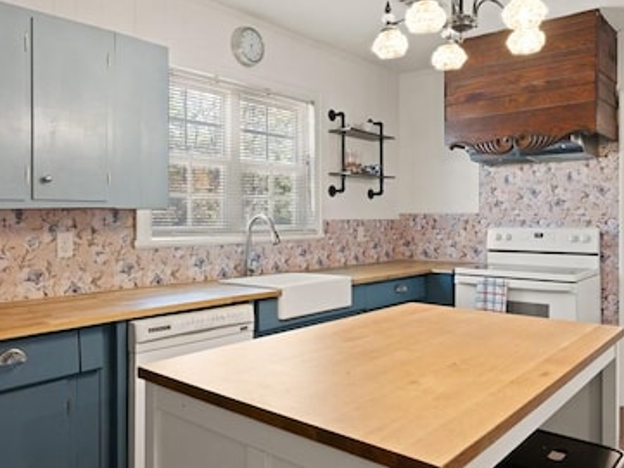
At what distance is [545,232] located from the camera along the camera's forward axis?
386cm

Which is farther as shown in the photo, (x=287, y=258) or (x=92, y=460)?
(x=287, y=258)

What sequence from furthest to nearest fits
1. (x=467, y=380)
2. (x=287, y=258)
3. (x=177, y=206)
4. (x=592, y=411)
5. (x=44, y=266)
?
(x=287, y=258)
(x=177, y=206)
(x=44, y=266)
(x=592, y=411)
(x=467, y=380)

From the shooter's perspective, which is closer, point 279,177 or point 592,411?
point 592,411

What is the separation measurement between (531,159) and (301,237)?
1670 millimetres

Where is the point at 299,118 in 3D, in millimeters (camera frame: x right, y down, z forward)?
(-80, -789, 3875)

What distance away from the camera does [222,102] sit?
3.33 meters

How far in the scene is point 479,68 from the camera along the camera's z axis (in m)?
3.66

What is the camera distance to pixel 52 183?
2.23m

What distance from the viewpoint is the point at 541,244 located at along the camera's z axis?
3881 mm

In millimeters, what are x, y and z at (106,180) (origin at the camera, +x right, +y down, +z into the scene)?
(-863, -226, 2409)

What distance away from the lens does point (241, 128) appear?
11.3ft

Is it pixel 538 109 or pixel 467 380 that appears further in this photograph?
pixel 538 109

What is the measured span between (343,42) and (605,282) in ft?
7.69

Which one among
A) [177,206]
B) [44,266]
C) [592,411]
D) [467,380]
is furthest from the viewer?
[177,206]

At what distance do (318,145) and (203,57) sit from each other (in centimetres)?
109

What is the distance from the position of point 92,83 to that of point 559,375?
2021 millimetres

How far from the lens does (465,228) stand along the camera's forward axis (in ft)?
14.3

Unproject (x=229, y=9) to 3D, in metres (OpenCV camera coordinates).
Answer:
(-0.47, -1.28, 3.24)

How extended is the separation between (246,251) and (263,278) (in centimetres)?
23

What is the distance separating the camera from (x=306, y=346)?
5.38ft

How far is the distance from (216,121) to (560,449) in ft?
8.07

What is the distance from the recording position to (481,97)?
3.66 metres
